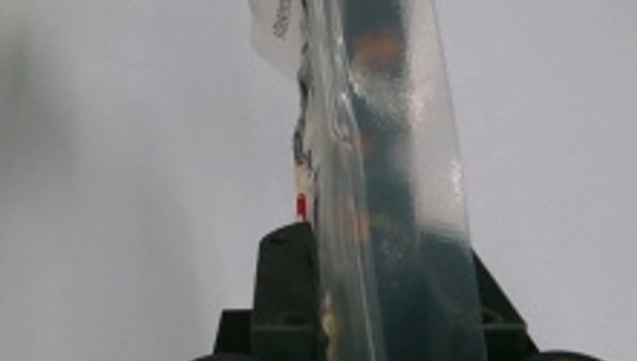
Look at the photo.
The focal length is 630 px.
Okay, the surface at (422, 296) versus the surface at (488, 252): which one's closer to the camera?
Answer:
The surface at (422, 296) is nearer the lens.
Next, the distance between the surface at (422, 296) and the surface at (90, 284). Answer in cm. A rough figure will do.
Answer:
roughly 28 centimetres
Need depth of the surface at (90, 284) from the camera. Answer in cm. A rough figure will do.
Answer:
Approximately 32 centimetres.
At what distance from the camera does the surface at (243, 148) appear (cm)? A rough figure will do.
Answer:
Roughly 38 centimetres.
